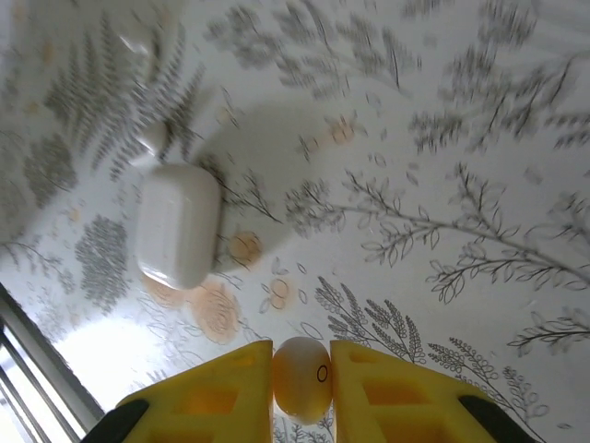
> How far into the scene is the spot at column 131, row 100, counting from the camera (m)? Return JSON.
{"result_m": 0.211}
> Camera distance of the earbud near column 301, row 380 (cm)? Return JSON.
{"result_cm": 8.4}
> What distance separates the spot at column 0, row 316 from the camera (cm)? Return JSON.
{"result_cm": 30.6}
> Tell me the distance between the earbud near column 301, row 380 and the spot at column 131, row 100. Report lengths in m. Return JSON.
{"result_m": 0.194}
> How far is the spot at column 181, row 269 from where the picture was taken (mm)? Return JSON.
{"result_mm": 166}
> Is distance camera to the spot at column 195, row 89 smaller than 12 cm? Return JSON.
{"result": false}
